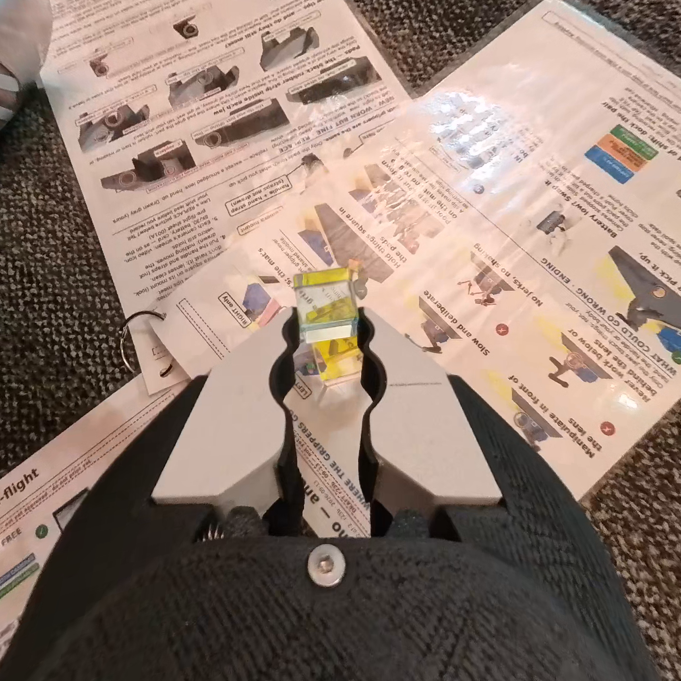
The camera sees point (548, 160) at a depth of 0.257m.
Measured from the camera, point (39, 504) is 0.215m away.
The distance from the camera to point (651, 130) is 0.258m.
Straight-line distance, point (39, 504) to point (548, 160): 0.447m.
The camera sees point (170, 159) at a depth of 0.270m.
